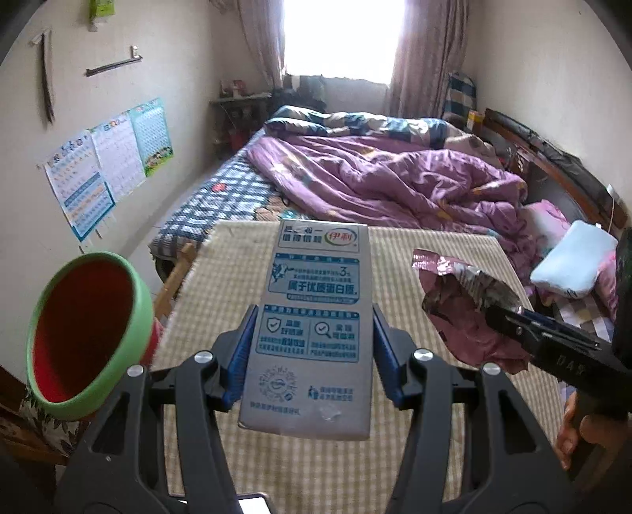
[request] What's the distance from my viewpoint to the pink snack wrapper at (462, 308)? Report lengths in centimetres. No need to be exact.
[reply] roughly 16 centimetres
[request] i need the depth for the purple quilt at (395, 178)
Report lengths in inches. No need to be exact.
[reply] roughly 38 inches
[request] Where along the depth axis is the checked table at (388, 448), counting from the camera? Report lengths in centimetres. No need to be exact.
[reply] roughly 16 centimetres
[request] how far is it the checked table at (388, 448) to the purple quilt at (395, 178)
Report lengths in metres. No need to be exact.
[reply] roughly 0.98 metres
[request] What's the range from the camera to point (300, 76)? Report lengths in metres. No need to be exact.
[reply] roughly 2.21 metres
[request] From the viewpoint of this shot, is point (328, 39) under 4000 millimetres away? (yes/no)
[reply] yes
